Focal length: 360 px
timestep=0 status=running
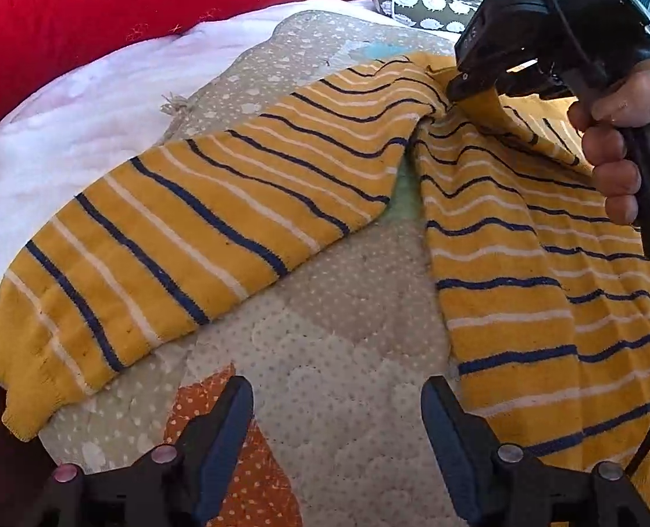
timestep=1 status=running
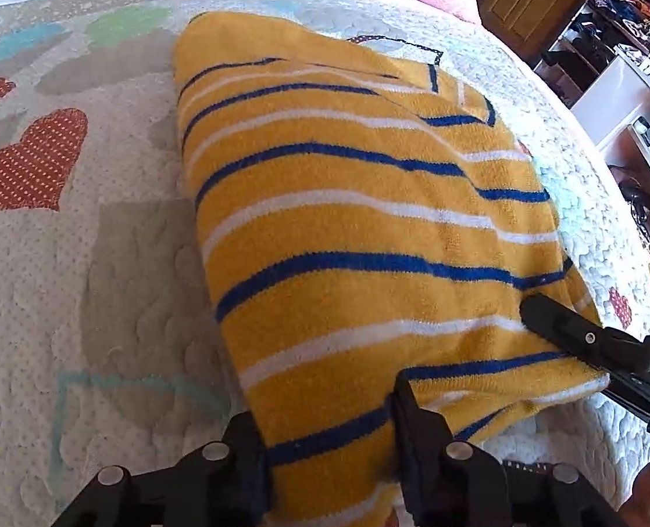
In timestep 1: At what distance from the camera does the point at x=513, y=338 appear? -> 13.4 cm.
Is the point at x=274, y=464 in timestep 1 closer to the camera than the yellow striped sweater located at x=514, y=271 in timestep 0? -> Yes.
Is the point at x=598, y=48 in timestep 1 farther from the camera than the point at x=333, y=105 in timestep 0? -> Yes.
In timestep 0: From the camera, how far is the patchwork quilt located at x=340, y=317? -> 15.8 cm.
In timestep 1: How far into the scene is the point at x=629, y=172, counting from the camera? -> 119.0 cm.
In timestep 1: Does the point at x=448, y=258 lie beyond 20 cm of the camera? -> No.
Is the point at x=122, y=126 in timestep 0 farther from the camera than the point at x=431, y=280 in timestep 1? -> Yes.
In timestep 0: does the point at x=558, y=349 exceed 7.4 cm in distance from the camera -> Yes.
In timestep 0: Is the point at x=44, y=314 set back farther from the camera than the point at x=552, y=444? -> Yes.
